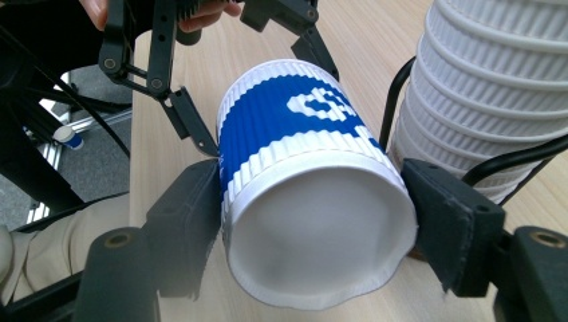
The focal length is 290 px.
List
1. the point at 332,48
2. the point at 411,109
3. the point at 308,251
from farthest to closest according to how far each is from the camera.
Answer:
the point at 332,48
the point at 411,109
the point at 308,251

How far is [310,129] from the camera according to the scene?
0.078 metres

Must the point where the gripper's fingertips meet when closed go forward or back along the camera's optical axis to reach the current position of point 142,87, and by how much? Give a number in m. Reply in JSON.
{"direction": "forward", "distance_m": 0.035}

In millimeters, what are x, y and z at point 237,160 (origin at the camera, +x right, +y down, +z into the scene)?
(-13, 0, 82)

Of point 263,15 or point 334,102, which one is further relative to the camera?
point 263,15

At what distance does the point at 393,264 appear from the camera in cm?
8.6

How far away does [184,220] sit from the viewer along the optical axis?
6.7cm

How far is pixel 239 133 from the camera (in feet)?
0.292

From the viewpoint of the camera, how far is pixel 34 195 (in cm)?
48.2

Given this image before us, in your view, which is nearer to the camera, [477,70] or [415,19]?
[477,70]

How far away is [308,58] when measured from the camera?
181mm

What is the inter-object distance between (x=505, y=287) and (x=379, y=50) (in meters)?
0.365

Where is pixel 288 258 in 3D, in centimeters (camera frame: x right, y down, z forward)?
(0.1, 2.7, 8.2)

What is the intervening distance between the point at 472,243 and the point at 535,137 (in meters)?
0.090

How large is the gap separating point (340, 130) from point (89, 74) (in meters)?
1.866

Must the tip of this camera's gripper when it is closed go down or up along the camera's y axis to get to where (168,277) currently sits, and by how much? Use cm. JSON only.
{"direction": "down", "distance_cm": 2.1}

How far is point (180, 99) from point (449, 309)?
0.751ft

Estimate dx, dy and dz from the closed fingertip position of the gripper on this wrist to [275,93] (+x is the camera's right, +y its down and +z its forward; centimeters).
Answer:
(-1.2, -2.9, -1.7)

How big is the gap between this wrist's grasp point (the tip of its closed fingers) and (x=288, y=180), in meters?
0.044

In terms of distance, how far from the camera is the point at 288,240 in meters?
0.079

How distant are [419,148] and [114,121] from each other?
143.6 centimetres

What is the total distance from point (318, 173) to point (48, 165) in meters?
0.567

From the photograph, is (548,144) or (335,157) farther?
(548,144)

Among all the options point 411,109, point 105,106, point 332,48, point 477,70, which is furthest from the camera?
point 105,106

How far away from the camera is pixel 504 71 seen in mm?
106

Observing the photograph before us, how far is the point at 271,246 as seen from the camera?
79mm

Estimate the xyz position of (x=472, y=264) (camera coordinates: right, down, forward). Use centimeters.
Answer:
(4.6, 2.5, 7.0)
